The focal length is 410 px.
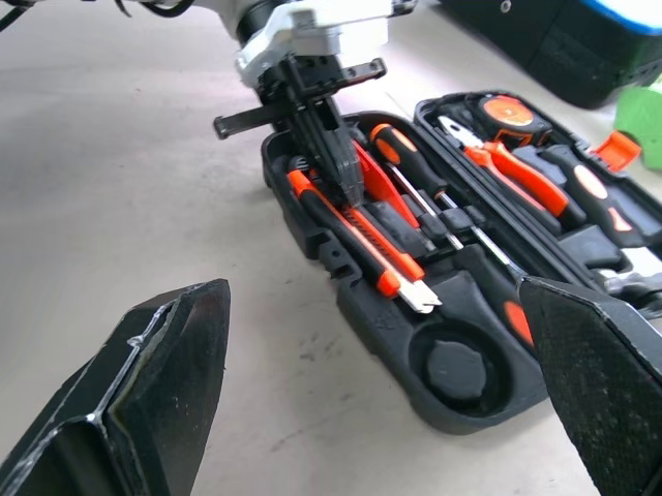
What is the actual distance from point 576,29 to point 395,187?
30.4 cm

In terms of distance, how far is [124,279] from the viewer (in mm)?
252

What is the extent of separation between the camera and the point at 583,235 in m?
0.302

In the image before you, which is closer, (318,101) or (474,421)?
(474,421)

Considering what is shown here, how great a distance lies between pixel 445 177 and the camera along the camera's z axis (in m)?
0.325

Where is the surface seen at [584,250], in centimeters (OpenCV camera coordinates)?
(18.8, 0.1, 29.2)

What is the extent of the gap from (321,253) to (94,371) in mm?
202

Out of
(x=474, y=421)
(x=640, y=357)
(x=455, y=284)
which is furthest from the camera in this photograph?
(x=455, y=284)

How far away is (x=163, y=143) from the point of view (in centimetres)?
33.5

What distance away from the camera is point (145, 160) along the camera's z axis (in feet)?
1.046

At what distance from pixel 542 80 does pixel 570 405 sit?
0.513m

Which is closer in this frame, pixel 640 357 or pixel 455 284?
pixel 640 357

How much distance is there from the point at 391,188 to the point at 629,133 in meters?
0.333

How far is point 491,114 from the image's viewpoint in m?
0.375

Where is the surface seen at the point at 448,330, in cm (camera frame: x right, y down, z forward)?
(7.4, 4.8, 24.4)

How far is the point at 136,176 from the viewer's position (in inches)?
12.08

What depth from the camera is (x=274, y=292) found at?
0.858 feet

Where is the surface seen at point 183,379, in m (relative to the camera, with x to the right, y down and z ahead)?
(-0.025, 0.023, 0.072)

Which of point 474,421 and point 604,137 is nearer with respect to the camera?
point 474,421

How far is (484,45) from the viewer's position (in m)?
0.543

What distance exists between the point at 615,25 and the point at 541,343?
1.531ft

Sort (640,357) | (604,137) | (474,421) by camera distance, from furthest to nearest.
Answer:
(604,137) → (474,421) → (640,357)

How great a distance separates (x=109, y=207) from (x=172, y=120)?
11.1 cm
